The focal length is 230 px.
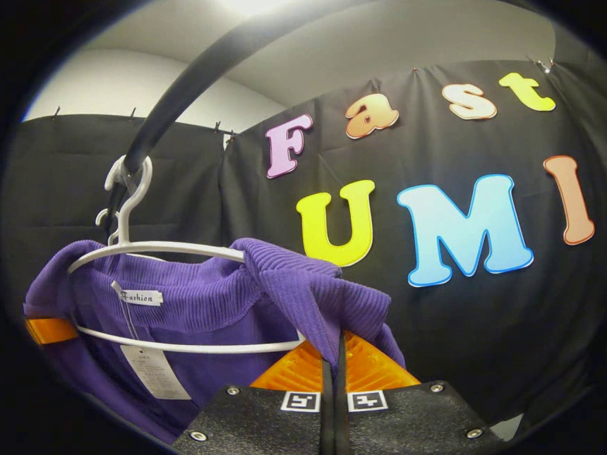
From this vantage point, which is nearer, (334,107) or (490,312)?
(490,312)

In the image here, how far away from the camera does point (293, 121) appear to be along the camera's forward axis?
0.926m

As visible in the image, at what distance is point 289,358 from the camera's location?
103mm

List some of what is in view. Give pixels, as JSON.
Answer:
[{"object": "white hanger", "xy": [163, 247]}]

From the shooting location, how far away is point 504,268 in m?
0.424

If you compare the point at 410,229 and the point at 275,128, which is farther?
the point at 275,128

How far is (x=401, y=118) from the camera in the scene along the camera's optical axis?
651 millimetres

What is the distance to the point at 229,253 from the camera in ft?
0.556

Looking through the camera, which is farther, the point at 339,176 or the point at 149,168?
the point at 339,176

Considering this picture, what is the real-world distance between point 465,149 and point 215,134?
128.5 cm

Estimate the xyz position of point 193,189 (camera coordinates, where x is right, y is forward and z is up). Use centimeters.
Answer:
(-56.9, 104.6, 21.6)

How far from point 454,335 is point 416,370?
7.44 inches

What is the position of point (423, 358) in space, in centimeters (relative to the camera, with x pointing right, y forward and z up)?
(35.5, 51.8, -46.5)

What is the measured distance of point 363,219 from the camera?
70.3 centimetres

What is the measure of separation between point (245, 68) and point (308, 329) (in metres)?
2.356

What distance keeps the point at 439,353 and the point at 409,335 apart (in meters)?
0.127

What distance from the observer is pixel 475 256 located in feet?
1.586

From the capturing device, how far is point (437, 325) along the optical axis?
0.518 metres
